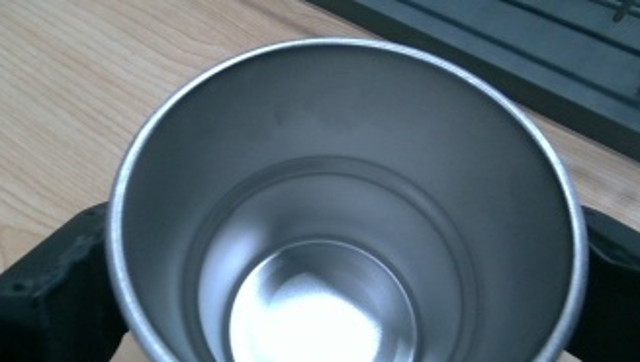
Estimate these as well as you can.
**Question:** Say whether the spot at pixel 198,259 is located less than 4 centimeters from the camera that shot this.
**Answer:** no

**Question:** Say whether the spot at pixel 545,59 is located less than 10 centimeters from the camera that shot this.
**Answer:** no

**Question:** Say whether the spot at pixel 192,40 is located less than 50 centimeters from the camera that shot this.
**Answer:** yes

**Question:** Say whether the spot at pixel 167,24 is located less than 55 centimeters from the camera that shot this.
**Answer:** yes

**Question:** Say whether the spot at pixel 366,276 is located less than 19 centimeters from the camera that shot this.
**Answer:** yes

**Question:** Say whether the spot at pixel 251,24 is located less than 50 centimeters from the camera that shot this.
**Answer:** yes

